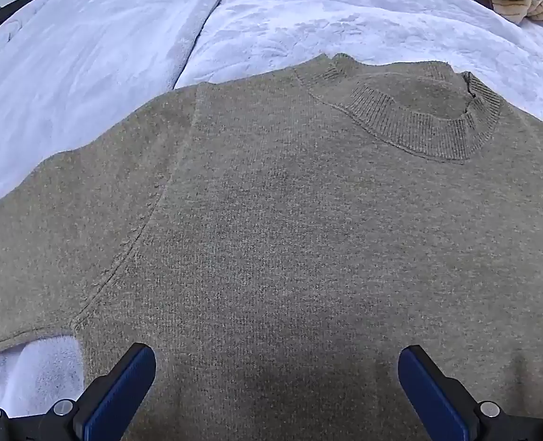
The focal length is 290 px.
What's nearer the camera in this picture, the surface at (258,390) or the surface at (190,68)?
surface at (258,390)
How far apart are the surface at (73,205) and the surface at (232,424) in real space, point to point? Use centimetres. Digits only.
17.7
whats closer to the camera the surface at (73,205) or the surface at (223,367)
surface at (223,367)
hey which is further back, the surface at (232,424) or the surface at (497,128)
surface at (497,128)
Depth to the surface at (403,203), please. Use centimetres. Digits only.
14.6
How far apart, point to point, are the surface at (403,203) and the surface at (258,390)? Use centimetres. Digits only.
12.0
